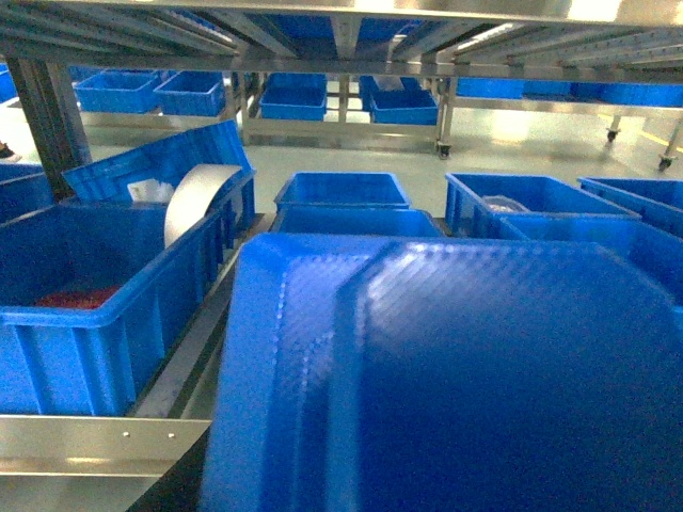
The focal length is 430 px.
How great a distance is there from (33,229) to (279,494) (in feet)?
3.038

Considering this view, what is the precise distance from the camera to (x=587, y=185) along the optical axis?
4.321ft

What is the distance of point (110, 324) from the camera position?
1.627ft

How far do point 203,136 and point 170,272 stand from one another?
0.435 metres

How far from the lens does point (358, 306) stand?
82mm

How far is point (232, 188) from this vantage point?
1047 mm

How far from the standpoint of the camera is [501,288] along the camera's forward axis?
9.2 centimetres

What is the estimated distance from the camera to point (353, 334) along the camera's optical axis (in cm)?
7.8

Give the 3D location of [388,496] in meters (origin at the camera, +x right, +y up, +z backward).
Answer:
(0.006, -0.036, -0.068)

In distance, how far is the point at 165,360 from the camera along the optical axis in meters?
0.661

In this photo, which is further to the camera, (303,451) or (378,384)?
(303,451)

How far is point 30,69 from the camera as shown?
947mm

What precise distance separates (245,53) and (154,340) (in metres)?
0.819

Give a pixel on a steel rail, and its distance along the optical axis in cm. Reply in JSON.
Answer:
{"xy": [95, 436], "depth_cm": 52.2}

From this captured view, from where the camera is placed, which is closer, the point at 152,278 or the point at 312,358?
the point at 312,358

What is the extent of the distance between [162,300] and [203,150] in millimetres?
445

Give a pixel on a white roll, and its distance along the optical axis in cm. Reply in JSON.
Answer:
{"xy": [199, 202], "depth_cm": 85.2}

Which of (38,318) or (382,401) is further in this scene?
(38,318)

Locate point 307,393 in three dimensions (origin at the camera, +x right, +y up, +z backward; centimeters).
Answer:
(-1.0, -3.0, -10.2)
